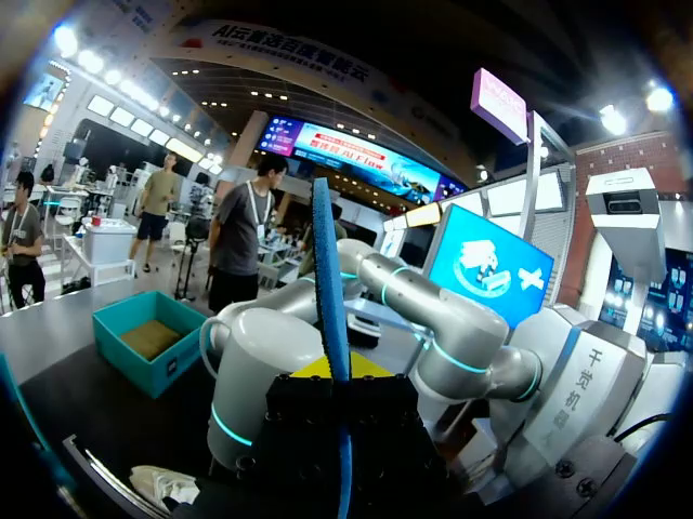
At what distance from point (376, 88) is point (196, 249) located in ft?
16.940

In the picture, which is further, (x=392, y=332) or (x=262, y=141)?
(x=262, y=141)

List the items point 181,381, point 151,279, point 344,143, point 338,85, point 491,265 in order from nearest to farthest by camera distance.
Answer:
point 181,381 → point 491,265 → point 151,279 → point 338,85 → point 344,143

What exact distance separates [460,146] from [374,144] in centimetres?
255.5

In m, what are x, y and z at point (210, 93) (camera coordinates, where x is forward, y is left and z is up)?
(4.594, 4.096, 5.231)

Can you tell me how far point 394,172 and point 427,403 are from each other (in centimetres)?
602.2

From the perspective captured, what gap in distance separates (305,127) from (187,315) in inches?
276.03

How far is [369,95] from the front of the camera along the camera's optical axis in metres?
4.312

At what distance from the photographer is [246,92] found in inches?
186.07

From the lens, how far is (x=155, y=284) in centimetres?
227.4

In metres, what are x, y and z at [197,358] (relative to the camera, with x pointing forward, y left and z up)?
(0.656, 0.534, -0.341)

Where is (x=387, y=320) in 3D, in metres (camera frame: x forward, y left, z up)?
(2.173, -0.413, -0.547)

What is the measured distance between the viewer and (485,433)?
0.728m

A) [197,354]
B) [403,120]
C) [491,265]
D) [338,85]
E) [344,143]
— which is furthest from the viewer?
[344,143]

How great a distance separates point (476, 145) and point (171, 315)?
21.775ft

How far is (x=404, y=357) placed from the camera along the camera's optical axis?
127.77 inches

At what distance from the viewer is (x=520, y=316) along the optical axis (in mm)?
1360

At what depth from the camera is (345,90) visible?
421.1 centimetres

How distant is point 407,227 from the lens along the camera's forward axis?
6.507 meters

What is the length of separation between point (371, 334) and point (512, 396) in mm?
2920

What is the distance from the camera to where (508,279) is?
4.474 feet

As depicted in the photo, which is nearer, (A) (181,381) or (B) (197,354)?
(A) (181,381)

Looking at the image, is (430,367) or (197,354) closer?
(430,367)
